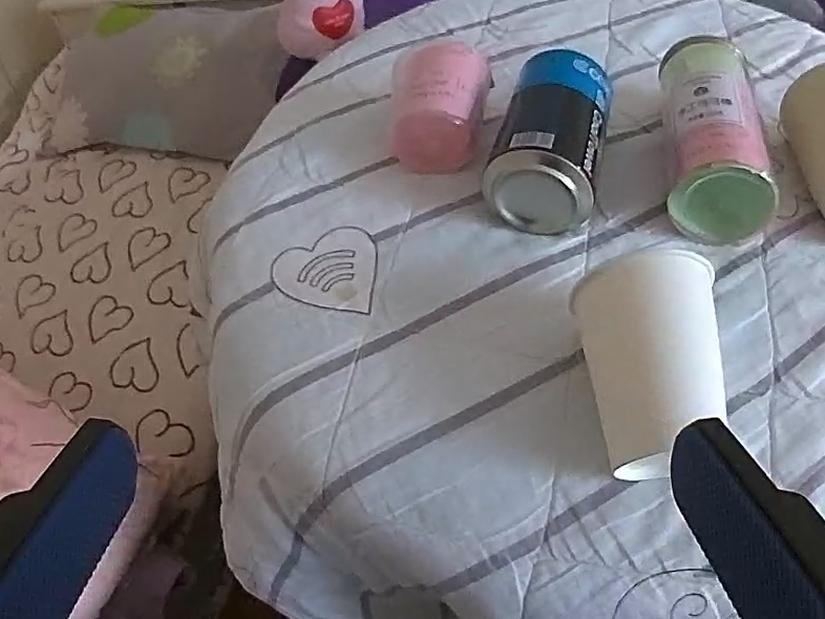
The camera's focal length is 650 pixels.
Query: If a line-scan sensor read this frame column by column starting from the right edge, which would it capture first, the pink-green can @ (714,142) or the blue-black can @ (551,157)?
Result: the pink-green can
Query: Which way would you flick the blue-black can @ (551,157), left or right from the camera's view, to shrink its gap to the pink-green can @ (714,142)?
Result: right
Query: Which way in the image would the white paper cup @ (651,367) need to slide to cover the pink cup @ (441,105), left or right?
Result: left
Query: Sweeping your eyes left to right across the picture, which one do you see second, the pink cup @ (441,105) or the white paper cup @ (651,367)?
Result: the white paper cup
Query: Taking image rows numbered from the bottom, is the row of the white paper cup @ (651,367) minus the row of the pink-green can @ (714,142) negative or positive?
Result: negative
